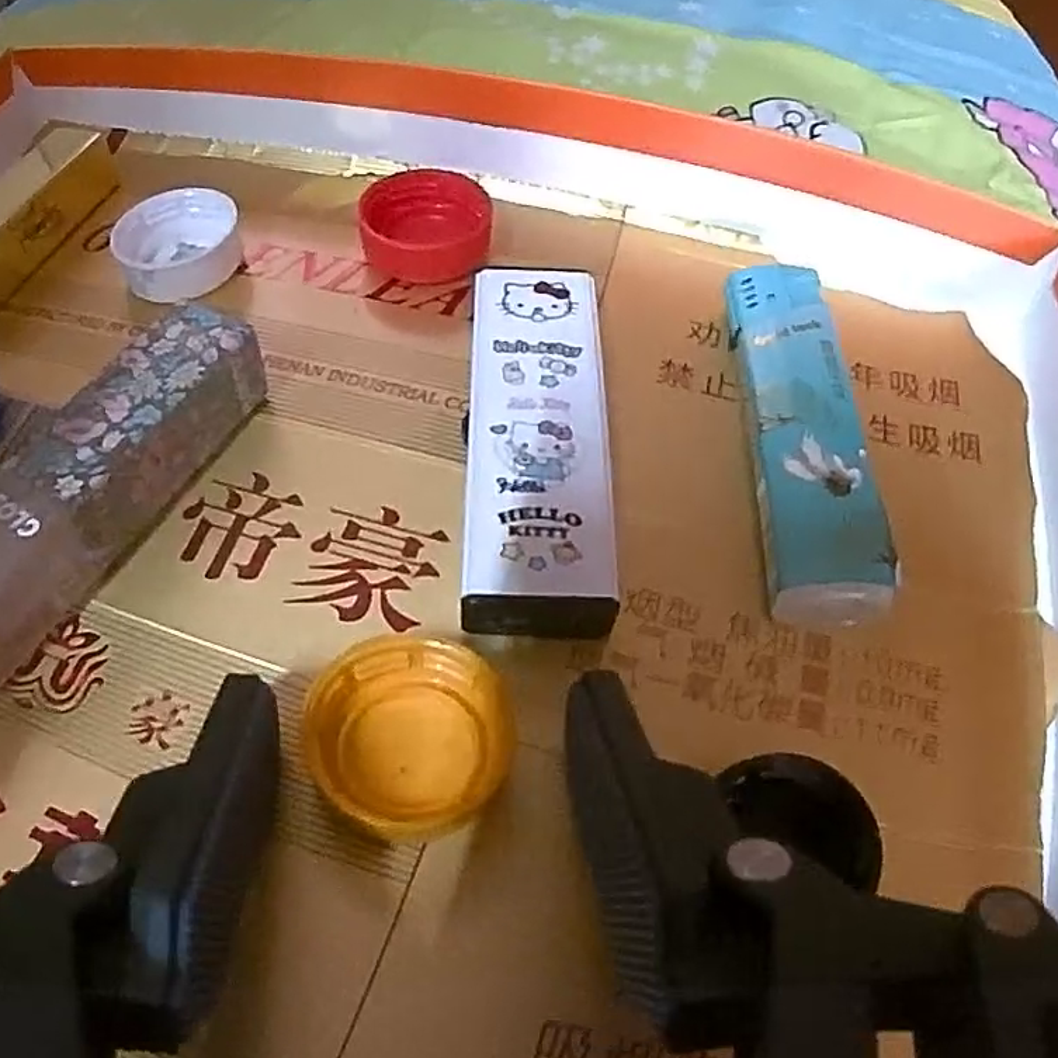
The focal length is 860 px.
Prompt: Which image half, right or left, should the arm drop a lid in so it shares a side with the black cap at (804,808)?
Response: right

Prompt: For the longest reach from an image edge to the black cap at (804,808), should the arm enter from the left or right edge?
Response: left

